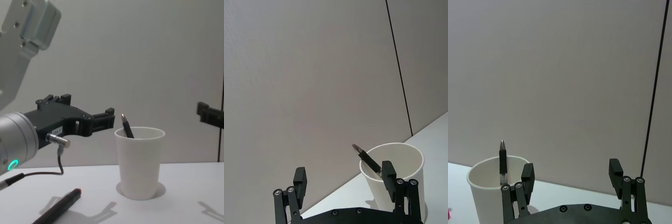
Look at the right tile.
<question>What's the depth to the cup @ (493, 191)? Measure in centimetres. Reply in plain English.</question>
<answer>The depth of the cup @ (493, 191) is 23.2 cm.</answer>
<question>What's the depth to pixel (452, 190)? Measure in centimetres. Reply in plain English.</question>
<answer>The depth of pixel (452, 190) is 40.8 cm.</answer>
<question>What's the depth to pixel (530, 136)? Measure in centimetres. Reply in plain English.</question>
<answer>The depth of pixel (530, 136) is 42.8 cm.</answer>
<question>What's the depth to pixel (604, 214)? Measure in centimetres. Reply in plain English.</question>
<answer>The depth of pixel (604, 214) is 10.3 cm.</answer>
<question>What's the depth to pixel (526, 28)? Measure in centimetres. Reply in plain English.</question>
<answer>The depth of pixel (526, 28) is 36.9 cm.</answer>
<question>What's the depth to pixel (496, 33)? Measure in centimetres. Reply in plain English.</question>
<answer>The depth of pixel (496, 33) is 39.0 cm.</answer>
